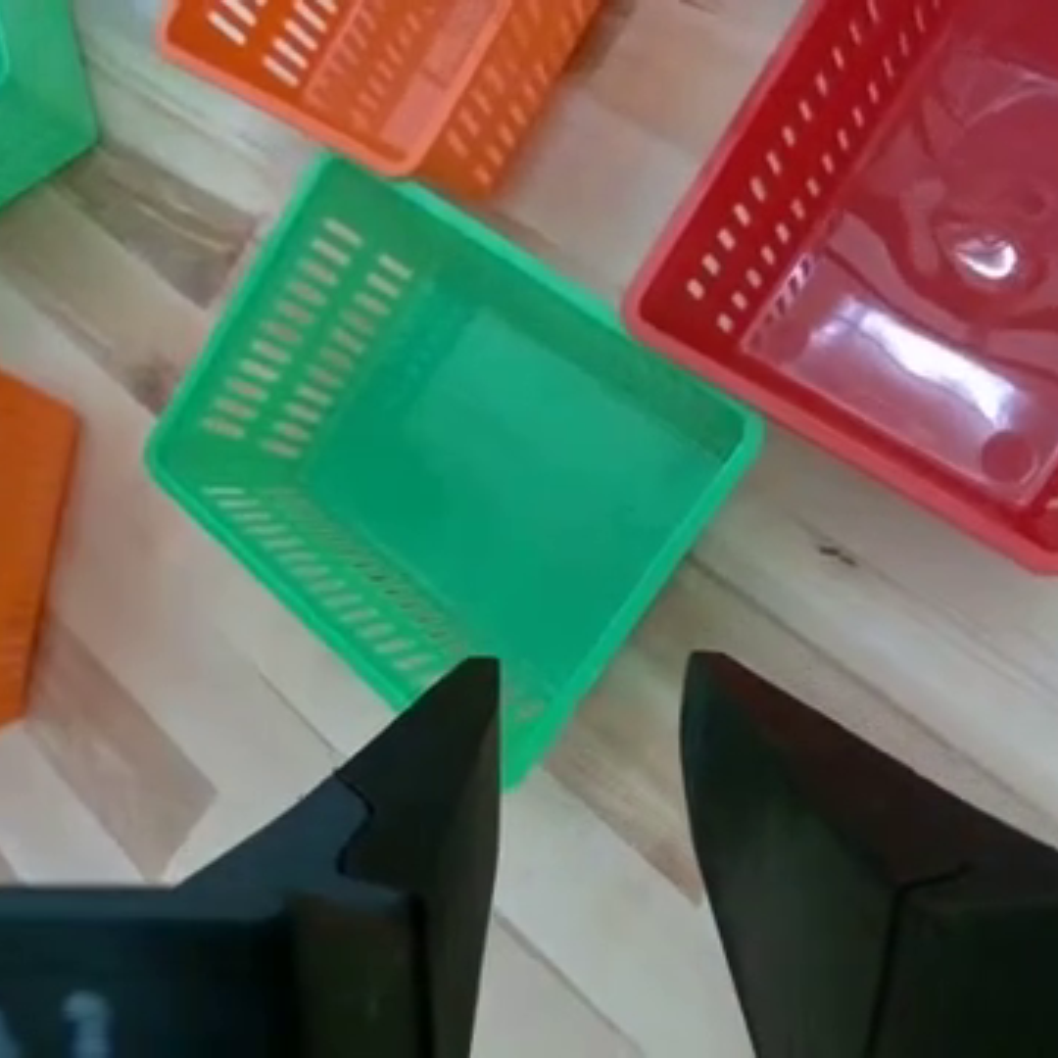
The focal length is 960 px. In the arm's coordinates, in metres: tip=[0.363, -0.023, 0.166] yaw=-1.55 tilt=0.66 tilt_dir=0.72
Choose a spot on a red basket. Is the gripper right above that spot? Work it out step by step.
Red basket: at (1024, 204)
Going straight down, the gripper lands at: (817, 674)
Gap right in the image ~ 0.060 m
Gap up in the image ~ 0.126 m
Image right, in the arm's axes = (cos(yaw), sin(yaw)) = (cos(-1.55), sin(-1.55)) = (0.021, -1.000)
Image up, in the arm's axes = (-sin(yaw), cos(yaw)) = (1.000, 0.021)
Move = gap right * image right + gap up * image up = 0.060 * (0.021, -1.000) + 0.126 * (1.000, 0.021) = (0.127, -0.057) m
Target = tip + move = (0.363, -0.023) + (0.127, -0.057) = (0.490, -0.080) m
Distance to move = sqrt(0.127**2 + (-0.057)**2) = 0.139 m
Lined up (within 0.02 m)? 0.139 >= 0.02, so no
